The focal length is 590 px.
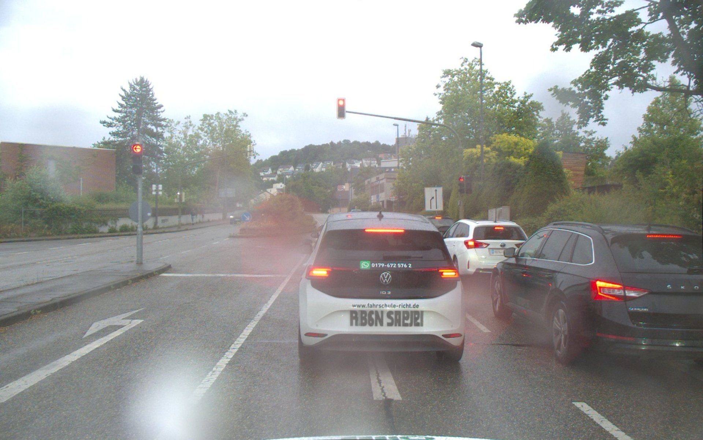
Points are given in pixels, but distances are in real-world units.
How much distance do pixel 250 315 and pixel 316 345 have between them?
3661 mm

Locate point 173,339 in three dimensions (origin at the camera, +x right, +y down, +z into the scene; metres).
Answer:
(-2.25, 1.43, 7.23)

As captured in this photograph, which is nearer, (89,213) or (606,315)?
(606,315)

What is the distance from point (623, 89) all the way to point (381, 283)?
12.0m

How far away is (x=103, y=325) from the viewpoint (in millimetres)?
8190

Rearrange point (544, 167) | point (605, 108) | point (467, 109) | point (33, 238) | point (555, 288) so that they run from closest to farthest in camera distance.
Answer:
point (555, 288), point (605, 108), point (544, 167), point (33, 238), point (467, 109)

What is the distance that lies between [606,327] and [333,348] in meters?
2.60

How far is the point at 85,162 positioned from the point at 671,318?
81.2 meters

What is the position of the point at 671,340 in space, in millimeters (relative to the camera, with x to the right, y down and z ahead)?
(2874, 1077, 5405)

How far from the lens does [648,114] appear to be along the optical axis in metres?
48.1

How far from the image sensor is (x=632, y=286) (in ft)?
18.0

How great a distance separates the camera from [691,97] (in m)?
14.3

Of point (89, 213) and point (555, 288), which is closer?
point (555, 288)

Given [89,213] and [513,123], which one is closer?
[89,213]

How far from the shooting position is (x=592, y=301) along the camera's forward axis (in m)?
5.66

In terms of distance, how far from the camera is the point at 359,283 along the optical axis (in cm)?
577

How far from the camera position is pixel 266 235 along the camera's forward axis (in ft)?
116

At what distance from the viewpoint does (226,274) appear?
49.1 ft

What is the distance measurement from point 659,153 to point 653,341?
19.8 m

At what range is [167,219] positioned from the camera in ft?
175

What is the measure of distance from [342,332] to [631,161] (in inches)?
842

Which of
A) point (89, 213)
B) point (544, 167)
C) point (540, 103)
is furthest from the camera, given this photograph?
point (540, 103)

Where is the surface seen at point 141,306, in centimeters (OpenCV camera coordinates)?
(-362, 144, 993)
